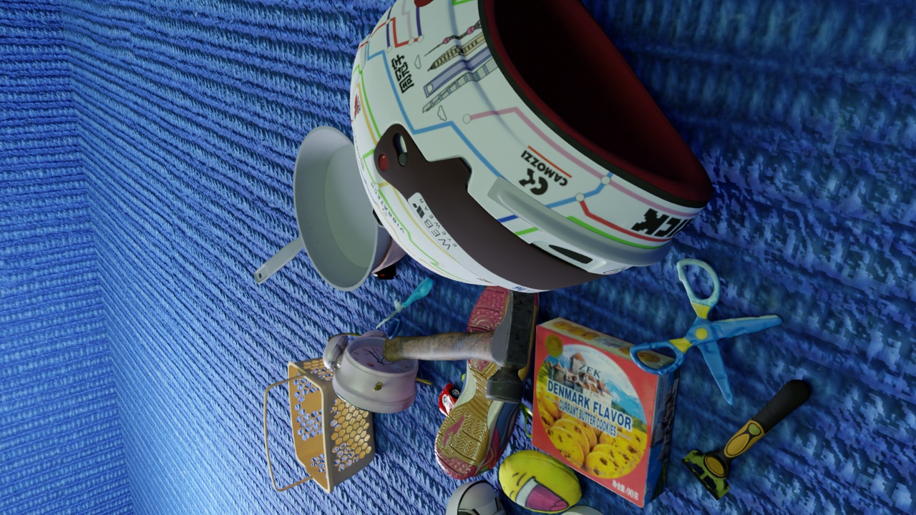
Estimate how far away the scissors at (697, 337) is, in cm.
54.8
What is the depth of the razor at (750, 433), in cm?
54.6
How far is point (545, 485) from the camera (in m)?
0.704
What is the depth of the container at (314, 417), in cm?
102.7
